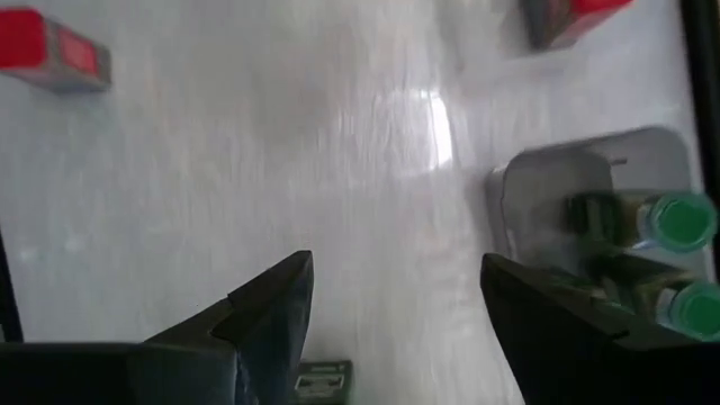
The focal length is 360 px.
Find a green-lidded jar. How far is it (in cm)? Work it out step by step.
Position in the image: (628, 219)
Endpoints: (642, 248), (643, 193)
Span in the image = sqrt((643 - 642)^2 + (248 - 193)^2) = 55 px
Actual span ≈ 4.1 cm
Depth = focal length * actual span / span in the image = 360 * 4.1 / 55 = 26.8 cm
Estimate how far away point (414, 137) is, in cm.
36.7
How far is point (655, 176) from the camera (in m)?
0.304
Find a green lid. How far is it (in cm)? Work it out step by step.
Position in the image: (683, 214)
Endpoints: (683, 194), (683, 252)
Span in the image = 252 - 194 = 58 px
Actual span ≈ 4.0 cm
Depth = focal length * actual span / span in the image = 360 * 4.0 / 58 = 24.8 cm
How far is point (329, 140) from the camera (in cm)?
37.2
